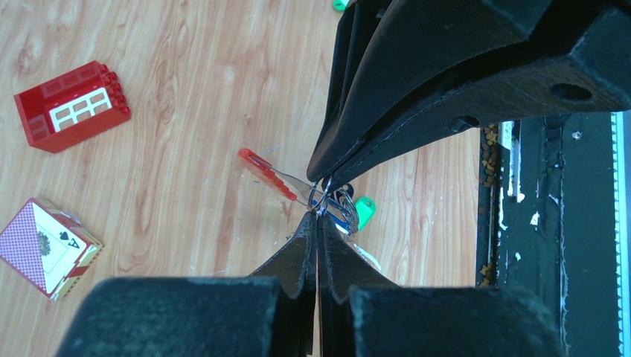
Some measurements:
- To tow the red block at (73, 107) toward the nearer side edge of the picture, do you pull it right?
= no
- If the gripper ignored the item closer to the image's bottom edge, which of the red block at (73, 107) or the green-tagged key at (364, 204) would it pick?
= the red block
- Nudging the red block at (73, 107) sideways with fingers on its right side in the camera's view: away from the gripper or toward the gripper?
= away from the gripper
